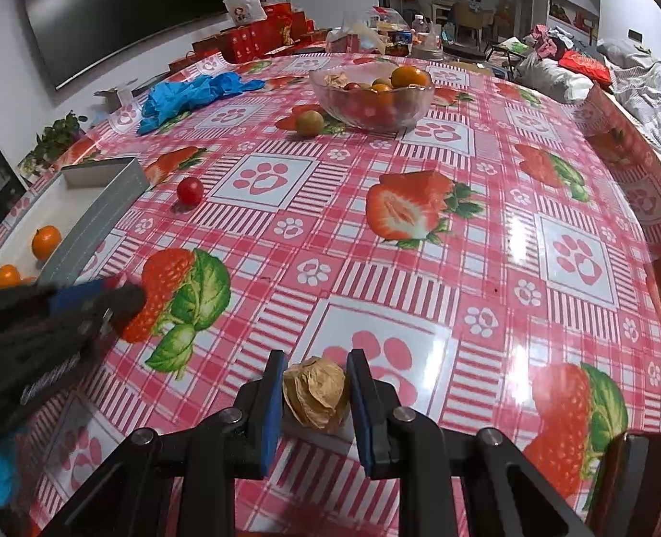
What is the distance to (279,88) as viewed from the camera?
0.38 meters

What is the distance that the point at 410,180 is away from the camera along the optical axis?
212mm

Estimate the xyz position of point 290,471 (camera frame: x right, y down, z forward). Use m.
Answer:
(-0.016, 0.086, 0.103)

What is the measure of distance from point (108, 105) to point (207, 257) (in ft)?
6.77

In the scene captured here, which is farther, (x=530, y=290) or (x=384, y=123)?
(x=384, y=123)

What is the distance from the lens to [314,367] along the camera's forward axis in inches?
4.07

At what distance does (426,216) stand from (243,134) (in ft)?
0.70

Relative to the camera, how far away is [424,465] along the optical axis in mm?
55

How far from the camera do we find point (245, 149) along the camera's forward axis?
10.38 inches

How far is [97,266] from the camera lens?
18.9cm

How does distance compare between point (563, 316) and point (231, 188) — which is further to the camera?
point (231, 188)

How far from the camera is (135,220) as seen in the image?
218 millimetres

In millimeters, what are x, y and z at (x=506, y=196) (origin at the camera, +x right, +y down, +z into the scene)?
(139, -58, 197)

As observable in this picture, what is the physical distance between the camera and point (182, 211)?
0.21 metres

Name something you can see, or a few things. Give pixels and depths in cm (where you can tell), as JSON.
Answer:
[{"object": "papery husked physalis", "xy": [316, 394], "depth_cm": 9.6}, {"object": "glass fruit bowl", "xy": [371, 94]}]

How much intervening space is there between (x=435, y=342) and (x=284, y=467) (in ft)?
0.30

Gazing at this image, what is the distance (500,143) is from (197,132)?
1.133 ft

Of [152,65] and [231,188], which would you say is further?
[152,65]
